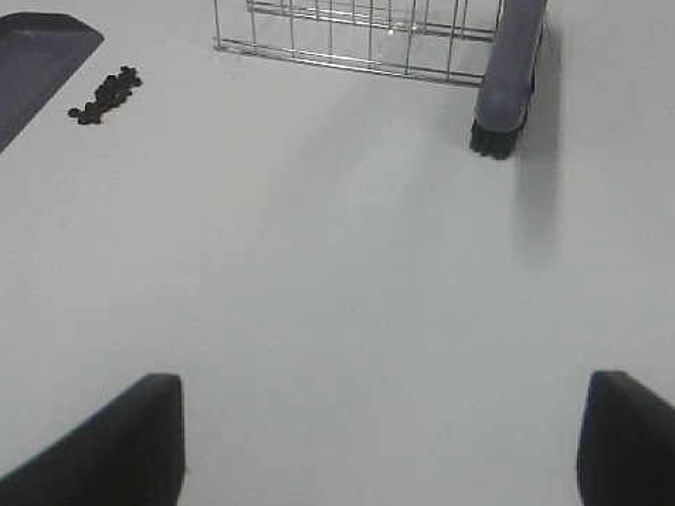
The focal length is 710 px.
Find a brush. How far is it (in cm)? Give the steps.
Location: (509, 50)
Edge pixels: (492, 46), (535, 57)
Apparent size = √((535 - 492)² + (57 - 46)²) = 44 px
Real size ≈ 3.2 cm
Depth = focal length × real size / apparent size = 710 × 3.2 / 44 = 51.6 cm
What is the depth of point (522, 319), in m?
0.45
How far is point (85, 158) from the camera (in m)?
0.54
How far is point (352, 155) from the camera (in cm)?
55.8
